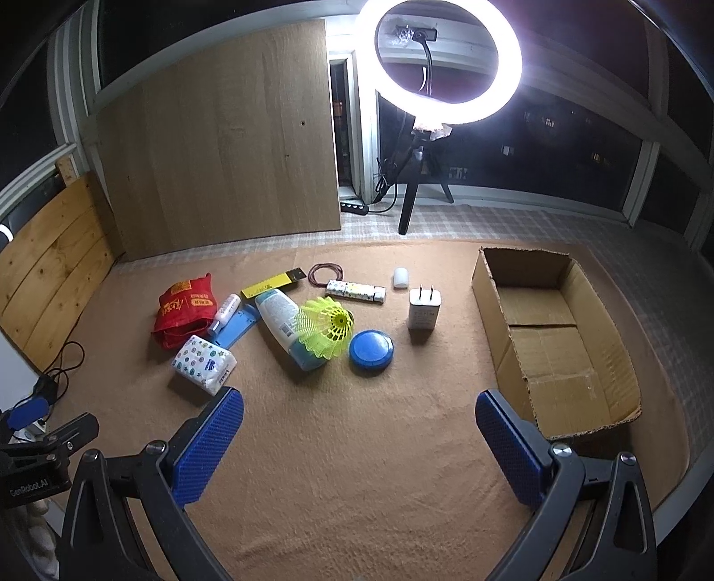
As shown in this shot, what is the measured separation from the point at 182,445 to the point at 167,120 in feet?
1.988

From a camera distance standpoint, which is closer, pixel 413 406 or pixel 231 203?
pixel 413 406

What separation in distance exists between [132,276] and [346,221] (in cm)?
51.8

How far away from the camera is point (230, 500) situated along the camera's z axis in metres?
0.210

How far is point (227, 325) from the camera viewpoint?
36.1 centimetres

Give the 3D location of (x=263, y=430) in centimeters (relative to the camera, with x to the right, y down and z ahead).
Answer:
(-10.1, 12.8, 26.4)

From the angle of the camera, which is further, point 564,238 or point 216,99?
point 564,238

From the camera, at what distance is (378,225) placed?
51.9 centimetres

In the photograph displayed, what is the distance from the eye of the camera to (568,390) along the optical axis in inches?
10.09

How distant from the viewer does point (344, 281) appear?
41.1 centimetres

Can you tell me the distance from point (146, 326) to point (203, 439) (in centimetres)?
44.3

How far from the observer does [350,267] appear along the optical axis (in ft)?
1.417

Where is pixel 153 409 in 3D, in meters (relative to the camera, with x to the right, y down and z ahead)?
(-0.272, 0.130, 0.276)

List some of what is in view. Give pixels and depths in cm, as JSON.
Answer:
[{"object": "red bag", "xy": [185, 313], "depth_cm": 33.7}, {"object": "tan carpet", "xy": [357, 469], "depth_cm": 23.5}, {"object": "open cardboard box", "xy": [487, 286], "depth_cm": 31.8}]

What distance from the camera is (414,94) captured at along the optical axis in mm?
348

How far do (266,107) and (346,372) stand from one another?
453 millimetres

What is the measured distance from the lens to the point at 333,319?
0.296m

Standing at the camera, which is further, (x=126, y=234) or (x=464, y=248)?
(x=126, y=234)
